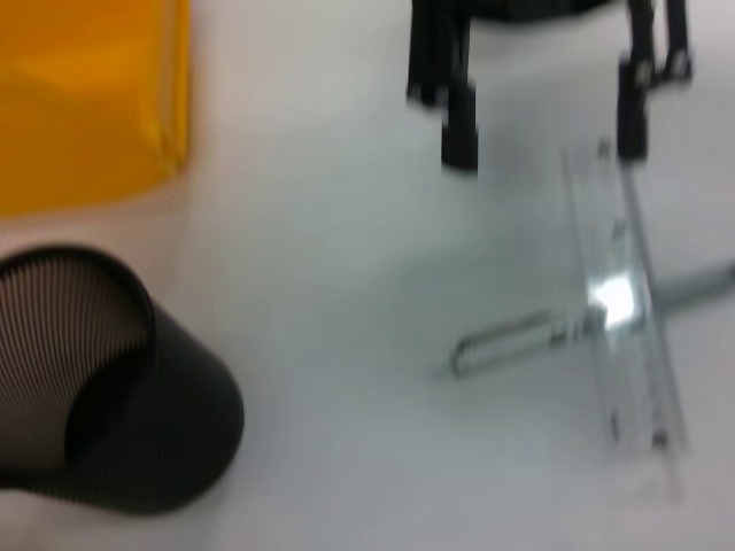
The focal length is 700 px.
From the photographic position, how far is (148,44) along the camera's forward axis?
13.46 inches

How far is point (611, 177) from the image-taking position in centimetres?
33.9

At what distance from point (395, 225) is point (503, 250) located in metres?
0.05

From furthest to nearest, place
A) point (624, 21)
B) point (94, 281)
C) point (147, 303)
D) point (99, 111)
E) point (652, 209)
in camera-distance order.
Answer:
point (624, 21) → point (652, 209) → point (99, 111) → point (94, 281) → point (147, 303)

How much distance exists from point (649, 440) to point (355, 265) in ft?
0.49

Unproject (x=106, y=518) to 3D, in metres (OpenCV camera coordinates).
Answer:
(-0.109, 0.104, 0.305)

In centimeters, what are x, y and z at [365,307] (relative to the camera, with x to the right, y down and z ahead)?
(0.3, 1.3, 33.0)

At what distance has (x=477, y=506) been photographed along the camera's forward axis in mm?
286

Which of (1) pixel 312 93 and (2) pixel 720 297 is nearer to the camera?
(2) pixel 720 297

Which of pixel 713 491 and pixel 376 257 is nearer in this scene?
pixel 713 491

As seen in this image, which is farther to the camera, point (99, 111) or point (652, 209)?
point (652, 209)

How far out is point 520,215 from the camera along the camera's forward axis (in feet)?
1.12

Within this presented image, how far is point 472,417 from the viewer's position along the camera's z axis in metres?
0.30

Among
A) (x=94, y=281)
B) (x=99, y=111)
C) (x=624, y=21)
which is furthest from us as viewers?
(x=624, y=21)

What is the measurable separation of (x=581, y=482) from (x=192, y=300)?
0.20 m

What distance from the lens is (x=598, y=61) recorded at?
0.37m

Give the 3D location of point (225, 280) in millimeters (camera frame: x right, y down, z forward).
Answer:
(-66, 1, 347)

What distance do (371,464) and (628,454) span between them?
10.5 centimetres

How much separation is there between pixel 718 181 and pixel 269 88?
237mm

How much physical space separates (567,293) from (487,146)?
0.297ft

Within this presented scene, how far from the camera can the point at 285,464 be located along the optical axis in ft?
1.00

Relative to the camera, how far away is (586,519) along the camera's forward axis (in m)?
0.28

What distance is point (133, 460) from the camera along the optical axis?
234mm
